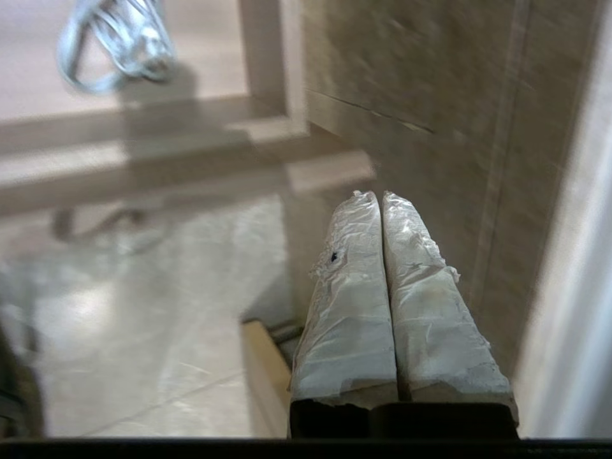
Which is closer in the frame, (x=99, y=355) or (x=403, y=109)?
(x=403, y=109)

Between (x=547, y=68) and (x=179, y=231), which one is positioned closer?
(x=547, y=68)

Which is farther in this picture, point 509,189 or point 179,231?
point 179,231

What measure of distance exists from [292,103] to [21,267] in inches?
23.04

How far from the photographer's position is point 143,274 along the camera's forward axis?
0.81 m

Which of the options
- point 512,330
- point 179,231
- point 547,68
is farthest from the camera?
point 179,231

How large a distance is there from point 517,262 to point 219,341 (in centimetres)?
75.5

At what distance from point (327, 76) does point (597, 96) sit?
370mm

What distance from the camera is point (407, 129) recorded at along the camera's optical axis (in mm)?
420

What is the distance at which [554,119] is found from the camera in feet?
0.86

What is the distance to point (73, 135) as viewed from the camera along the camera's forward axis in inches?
14.75

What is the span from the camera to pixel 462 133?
34.8 centimetres

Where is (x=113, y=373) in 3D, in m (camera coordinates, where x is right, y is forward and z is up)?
(-0.389, 0.865, -0.292)

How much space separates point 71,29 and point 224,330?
26.72 inches

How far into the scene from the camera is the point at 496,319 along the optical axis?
1.196 feet

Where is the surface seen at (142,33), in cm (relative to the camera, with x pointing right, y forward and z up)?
(-16.0, 41.9, 19.4)

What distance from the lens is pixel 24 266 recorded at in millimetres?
716

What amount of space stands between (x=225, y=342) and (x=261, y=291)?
142mm

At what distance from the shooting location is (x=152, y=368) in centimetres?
89.8

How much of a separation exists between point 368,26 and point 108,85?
276 millimetres

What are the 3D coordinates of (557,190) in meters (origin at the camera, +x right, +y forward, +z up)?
(0.178, 0.275, 0.027)

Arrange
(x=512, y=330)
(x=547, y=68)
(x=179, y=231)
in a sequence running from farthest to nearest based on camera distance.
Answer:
(x=179, y=231) > (x=512, y=330) > (x=547, y=68)

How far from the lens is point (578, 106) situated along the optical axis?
24.6 cm
